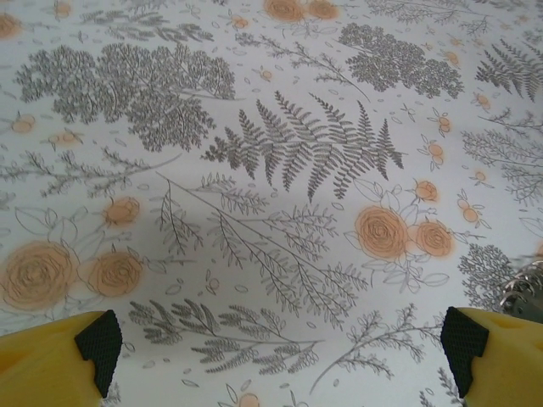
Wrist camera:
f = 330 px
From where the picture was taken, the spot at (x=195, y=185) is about 22.4 cm away.
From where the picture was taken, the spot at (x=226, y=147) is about 24.2 cm away.
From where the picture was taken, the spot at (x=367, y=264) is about 22.3 cm away.
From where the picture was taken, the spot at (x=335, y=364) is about 19.2 cm away.
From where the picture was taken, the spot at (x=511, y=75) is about 34.6 cm away.
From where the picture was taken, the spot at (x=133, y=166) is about 22.1 cm away.
